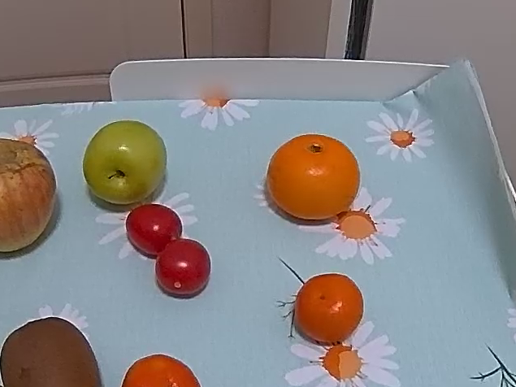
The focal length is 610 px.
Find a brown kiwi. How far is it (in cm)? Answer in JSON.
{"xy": [45, 361], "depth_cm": 28.2}
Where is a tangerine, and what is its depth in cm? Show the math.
Position in the image: (312, 177)
Opposite edges: (266, 177), (359, 177)
Apparent span = 359 − 266 = 93 px
True span ≈ 5.8 cm
Distance = focal length × true span / apparent span = 610 × 5.8 / 93 = 38.0 cm
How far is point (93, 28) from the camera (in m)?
1.316
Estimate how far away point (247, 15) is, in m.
1.316
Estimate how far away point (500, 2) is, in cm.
47.2
